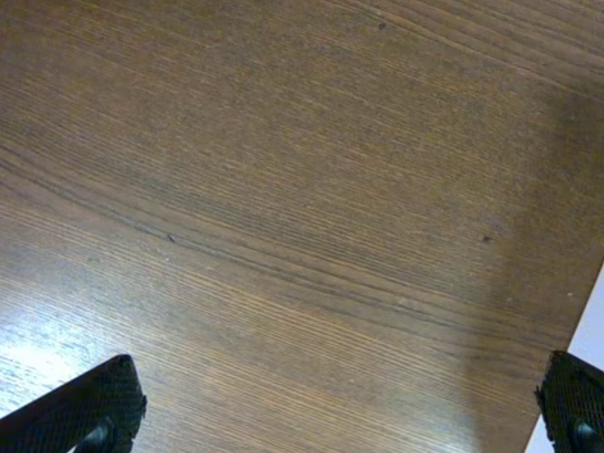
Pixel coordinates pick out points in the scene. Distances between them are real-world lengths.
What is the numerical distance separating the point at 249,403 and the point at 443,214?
0.555ft

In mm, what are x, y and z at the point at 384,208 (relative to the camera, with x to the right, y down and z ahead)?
(49, -11, 244)

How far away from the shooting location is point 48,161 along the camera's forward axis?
0.273m

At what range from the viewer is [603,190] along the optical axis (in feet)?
0.732

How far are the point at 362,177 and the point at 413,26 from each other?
91 millimetres

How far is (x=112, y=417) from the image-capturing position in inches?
3.47

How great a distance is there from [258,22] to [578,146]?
199mm

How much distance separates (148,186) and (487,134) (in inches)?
8.08

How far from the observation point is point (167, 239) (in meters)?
0.266

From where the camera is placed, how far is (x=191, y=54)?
0.831ft

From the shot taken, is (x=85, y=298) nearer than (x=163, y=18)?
No

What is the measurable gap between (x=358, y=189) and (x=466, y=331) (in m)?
0.108

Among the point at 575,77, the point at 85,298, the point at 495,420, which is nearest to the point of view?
the point at 575,77

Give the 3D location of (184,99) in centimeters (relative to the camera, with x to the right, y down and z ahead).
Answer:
(-6.9, -7.6, 25.6)

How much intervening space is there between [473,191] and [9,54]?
0.956ft

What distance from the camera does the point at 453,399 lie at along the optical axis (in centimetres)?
24.8

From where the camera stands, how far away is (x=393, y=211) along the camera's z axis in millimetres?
243

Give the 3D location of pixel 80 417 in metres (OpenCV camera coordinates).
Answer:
(-0.040, 0.034, 0.078)

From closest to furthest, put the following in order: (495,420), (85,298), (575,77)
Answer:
(575,77) < (495,420) < (85,298)

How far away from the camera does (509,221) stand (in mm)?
233

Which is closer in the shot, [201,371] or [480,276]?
[480,276]

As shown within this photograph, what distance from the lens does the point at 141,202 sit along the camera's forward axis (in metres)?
0.266

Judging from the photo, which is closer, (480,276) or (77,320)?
(480,276)
